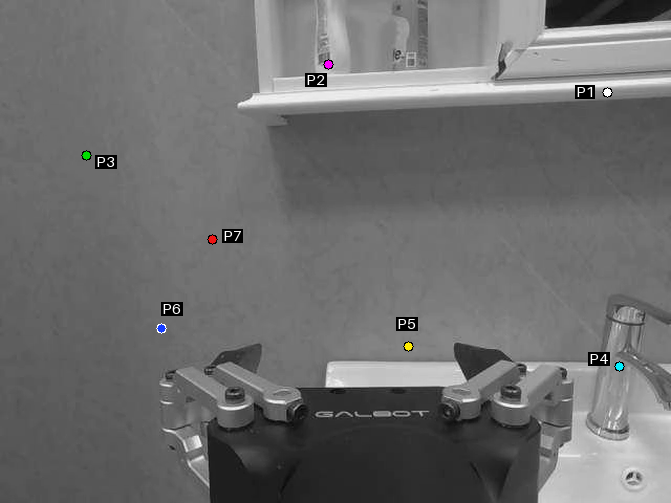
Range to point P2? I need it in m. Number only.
0.496
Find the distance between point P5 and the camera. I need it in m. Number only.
0.646
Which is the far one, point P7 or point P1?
point P7
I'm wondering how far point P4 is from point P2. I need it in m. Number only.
0.529
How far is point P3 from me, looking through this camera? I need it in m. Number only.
0.645
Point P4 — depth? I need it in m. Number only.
0.527
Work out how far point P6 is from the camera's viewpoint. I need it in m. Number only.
0.686
